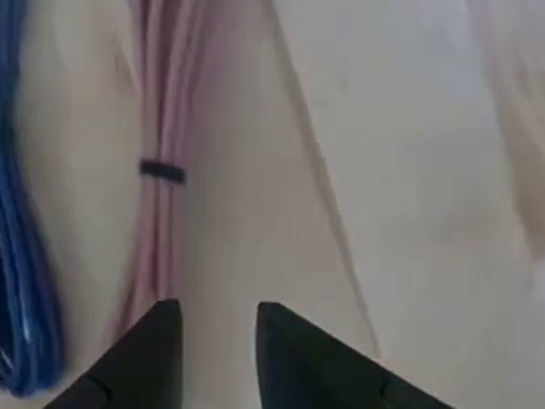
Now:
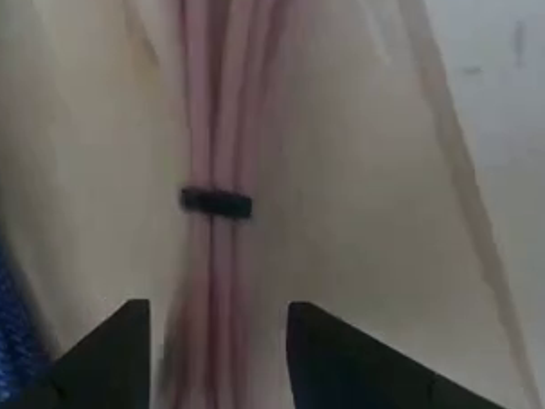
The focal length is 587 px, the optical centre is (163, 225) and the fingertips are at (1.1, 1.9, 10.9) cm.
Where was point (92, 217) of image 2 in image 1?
[86, 183]
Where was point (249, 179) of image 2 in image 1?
[182, 157]
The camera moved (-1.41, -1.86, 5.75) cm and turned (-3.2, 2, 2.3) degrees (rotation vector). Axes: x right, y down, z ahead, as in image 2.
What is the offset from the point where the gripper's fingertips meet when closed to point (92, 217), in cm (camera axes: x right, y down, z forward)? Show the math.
In image 1: (86, 183)
Lens distortion: small
Corrected for the turn = (86, 183) rotated by (3.2, -2, -2.3) degrees = (62, 153)
Parallax in y = 153 - 217 = -64 px
Pixels from centre = 153 - 225 = -72 px
Depth = (focal length * move down - pixels from centre * move ahead) / parallax = (587 * (-1.86) - (-72) * 5.75) / (-64) = (-1091.82 - (-414)) / (-64) = -677.82 / (-64) = 10.6 cm
Right of the camera = (x - centre x) * depth / focal length = (92 - 163) * 10.6 / 587 = -1.3 cm
Down from the camera = (y - centre y) * depth / focal length = (217 - 225) * 10.6 / 587 = -0.1 cm
From the fingertips = (right, down, depth) - fingertips = (-1.3, -0.1, 10.6) - (1.1, 1.9, 10.9) = (-2.4, -2.0, -0.3) cm
Between the fingers? no
